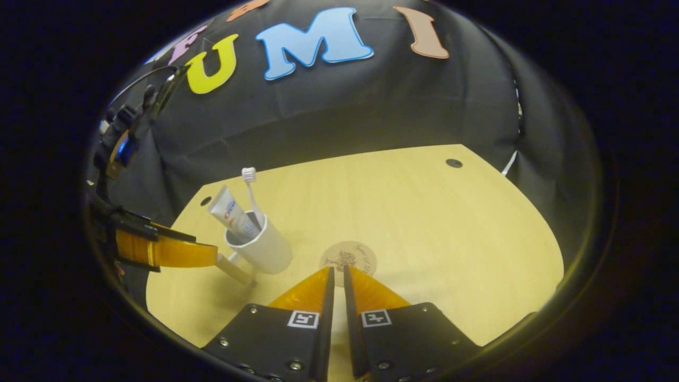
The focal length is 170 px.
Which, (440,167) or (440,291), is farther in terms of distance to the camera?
(440,167)

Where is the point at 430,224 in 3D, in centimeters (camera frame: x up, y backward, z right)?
(-6.0, -27.8, 16.4)

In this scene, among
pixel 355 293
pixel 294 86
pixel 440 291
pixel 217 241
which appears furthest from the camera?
pixel 294 86

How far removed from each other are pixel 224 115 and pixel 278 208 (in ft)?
1.442

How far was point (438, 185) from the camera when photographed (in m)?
0.360

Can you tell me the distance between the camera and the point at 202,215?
0.428 metres

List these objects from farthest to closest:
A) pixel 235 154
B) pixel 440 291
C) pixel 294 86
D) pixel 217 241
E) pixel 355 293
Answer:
pixel 235 154
pixel 294 86
pixel 217 241
pixel 440 291
pixel 355 293

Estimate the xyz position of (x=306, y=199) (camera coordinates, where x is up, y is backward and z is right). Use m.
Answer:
(-0.013, -0.403, -0.081)

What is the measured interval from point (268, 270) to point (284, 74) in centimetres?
56.2

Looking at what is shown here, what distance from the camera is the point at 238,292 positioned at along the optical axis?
0.704 ft

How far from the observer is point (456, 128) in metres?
0.467

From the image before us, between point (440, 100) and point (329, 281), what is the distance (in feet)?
2.028

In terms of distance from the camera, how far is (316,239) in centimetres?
29.8

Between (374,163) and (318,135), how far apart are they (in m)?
0.203

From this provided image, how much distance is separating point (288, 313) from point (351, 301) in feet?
0.134

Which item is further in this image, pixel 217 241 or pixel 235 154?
pixel 235 154

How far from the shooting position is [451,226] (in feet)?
0.855

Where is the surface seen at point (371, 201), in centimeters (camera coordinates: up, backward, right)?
(-1.5, -35.9, 6.6)

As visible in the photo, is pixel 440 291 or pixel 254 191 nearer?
pixel 440 291

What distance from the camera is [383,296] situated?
0.301ft

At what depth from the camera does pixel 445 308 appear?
14.9 centimetres

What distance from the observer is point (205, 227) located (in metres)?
0.375

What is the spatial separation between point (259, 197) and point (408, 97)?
1.850 feet
